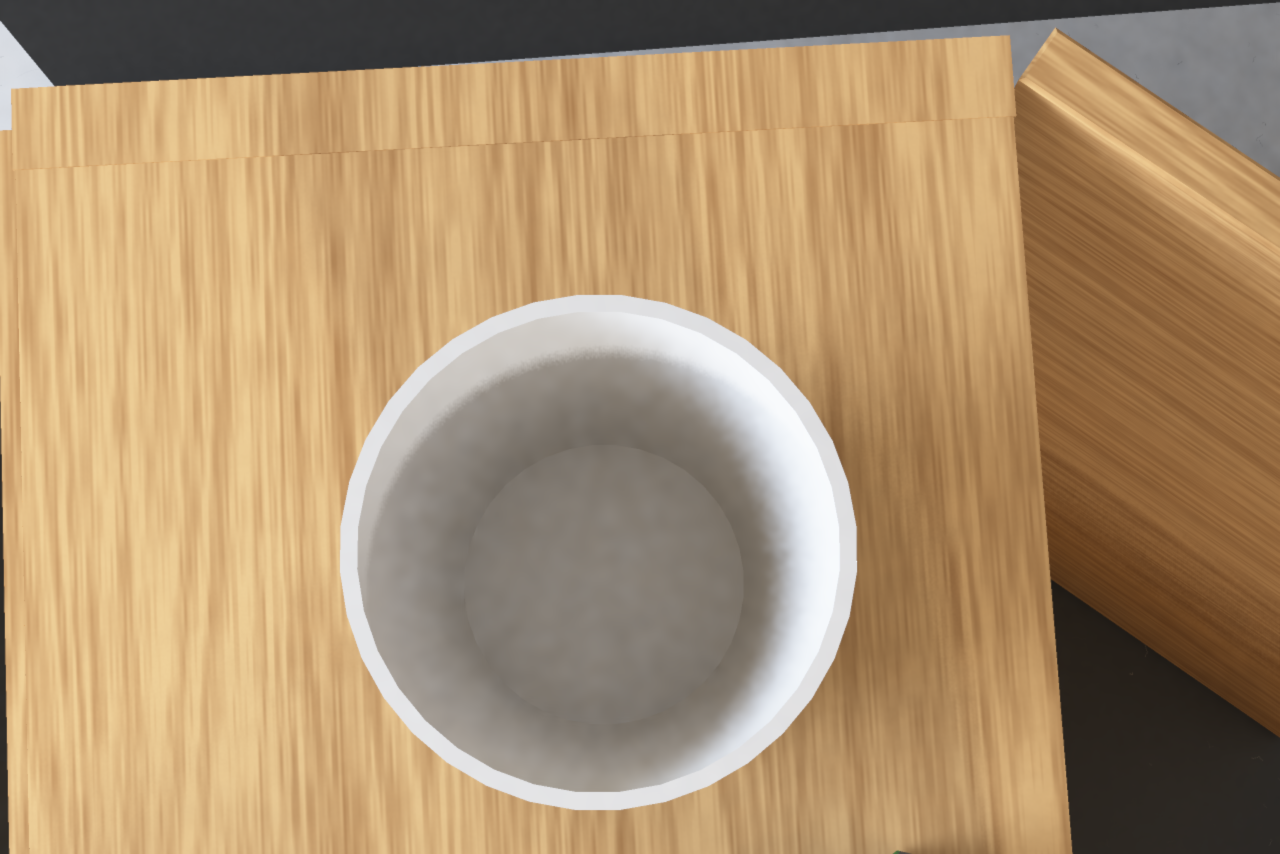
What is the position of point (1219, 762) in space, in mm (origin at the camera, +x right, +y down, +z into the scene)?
(235, 136, 1008)

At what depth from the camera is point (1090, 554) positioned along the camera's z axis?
919 mm

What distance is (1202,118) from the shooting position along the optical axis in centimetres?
173.7

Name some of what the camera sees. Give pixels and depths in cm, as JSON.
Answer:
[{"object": "cup", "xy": [598, 552], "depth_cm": 50.3}]

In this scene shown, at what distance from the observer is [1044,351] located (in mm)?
704

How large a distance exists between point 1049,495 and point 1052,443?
77 millimetres

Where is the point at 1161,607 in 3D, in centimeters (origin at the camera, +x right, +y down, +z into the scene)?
(19.4, 6.7, 92.4)

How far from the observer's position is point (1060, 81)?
0.522 meters

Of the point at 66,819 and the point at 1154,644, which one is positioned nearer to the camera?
the point at 66,819

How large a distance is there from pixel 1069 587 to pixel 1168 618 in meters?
0.077

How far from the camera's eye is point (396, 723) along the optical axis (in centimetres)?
50.2

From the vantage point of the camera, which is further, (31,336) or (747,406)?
(31,336)

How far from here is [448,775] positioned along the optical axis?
501 mm

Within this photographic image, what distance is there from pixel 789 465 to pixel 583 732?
0.074m

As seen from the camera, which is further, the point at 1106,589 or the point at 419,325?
the point at 1106,589

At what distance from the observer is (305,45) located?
1674 mm

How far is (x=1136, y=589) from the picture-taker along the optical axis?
92.3 cm

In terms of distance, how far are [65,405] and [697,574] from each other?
0.441 ft
